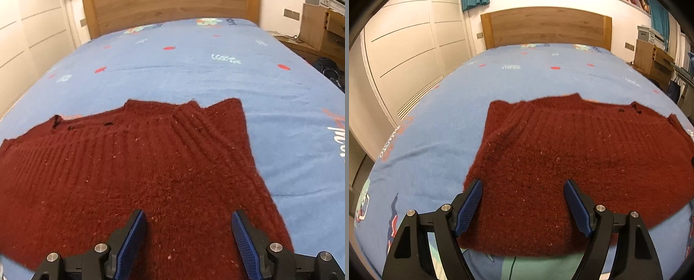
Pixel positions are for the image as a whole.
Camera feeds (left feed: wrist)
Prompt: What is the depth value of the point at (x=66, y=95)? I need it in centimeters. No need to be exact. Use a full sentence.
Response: The depth of the point at (x=66, y=95) is 42 cm.

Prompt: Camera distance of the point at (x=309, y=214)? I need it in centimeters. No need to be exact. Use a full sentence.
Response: The camera sees the point at (x=309, y=214) at a depth of 13 cm.

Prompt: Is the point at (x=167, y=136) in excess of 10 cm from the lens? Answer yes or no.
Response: yes

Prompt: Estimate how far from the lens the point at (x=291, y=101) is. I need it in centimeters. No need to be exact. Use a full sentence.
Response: The z-distance from the camera to the point at (x=291, y=101) is 28 cm.

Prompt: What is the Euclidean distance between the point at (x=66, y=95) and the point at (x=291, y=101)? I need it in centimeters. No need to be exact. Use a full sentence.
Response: The point at (x=291, y=101) lies at a distance from the point at (x=66, y=95) of about 54 cm.

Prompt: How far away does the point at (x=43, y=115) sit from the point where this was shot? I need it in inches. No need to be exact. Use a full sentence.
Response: Along the camera's viewing axis, the point at (x=43, y=115) is 15 in out.

